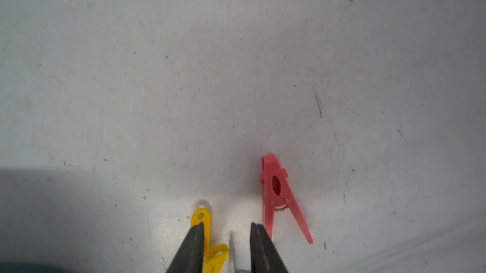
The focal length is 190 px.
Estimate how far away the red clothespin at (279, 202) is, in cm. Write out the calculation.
Actual size ≈ 1.9 cm
Opposite edges: (262, 209), (294, 197)
Size in pixels = √((294 − 262)² + (209 − 197)²) = 34 px
Distance = focal length × actual size ÷ size in pixels = 190 × 1.9 ÷ 34 = 10.6 cm
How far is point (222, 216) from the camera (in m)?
0.125
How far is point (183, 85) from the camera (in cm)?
12.0
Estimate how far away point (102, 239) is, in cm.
12.8
